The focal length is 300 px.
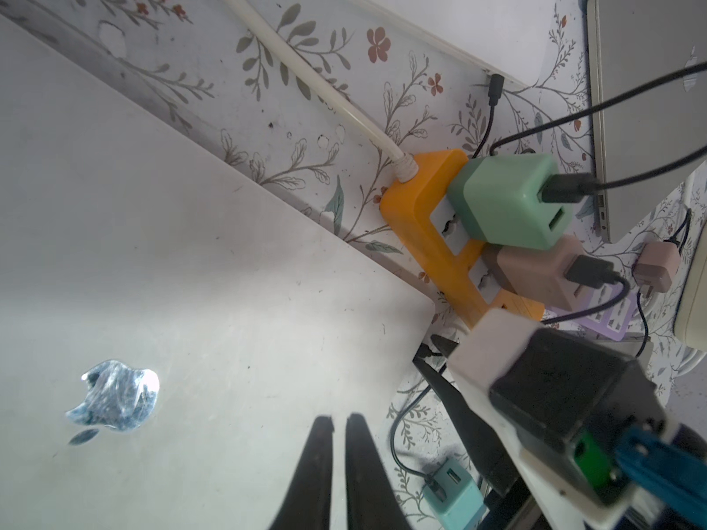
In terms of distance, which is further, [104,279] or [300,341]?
[300,341]

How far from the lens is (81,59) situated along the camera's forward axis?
0.10 m

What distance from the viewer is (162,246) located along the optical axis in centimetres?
11.8

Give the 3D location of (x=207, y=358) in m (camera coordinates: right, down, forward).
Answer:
(-0.067, 0.040, 0.133)

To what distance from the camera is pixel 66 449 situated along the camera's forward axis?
115 mm

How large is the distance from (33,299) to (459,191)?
186 millimetres

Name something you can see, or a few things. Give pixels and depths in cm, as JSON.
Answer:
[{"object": "laptop lid", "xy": [126, 275], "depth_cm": 11.4}, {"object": "green adapter", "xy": [507, 201], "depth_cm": 13.8}, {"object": "orange power strip", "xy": [428, 229], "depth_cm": 16.7}]

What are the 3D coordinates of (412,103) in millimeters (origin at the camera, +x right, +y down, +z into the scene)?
(34, -89, 174)

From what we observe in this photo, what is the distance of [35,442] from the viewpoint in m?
0.11

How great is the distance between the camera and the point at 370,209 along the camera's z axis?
0.18 m

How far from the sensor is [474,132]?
20.2cm

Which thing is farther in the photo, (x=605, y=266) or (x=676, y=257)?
(x=676, y=257)

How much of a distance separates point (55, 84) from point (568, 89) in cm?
31.6

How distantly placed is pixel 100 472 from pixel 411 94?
230 millimetres

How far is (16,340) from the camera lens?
0.10 meters

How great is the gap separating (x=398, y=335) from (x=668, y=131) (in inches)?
14.04

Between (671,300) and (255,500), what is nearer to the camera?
(255,500)

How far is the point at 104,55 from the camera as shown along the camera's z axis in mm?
108
